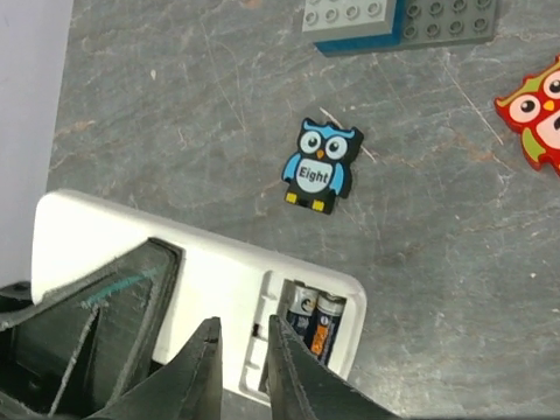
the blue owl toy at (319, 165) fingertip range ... 27 cm
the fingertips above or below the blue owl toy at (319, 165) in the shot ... below
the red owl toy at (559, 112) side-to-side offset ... 20 cm to the right
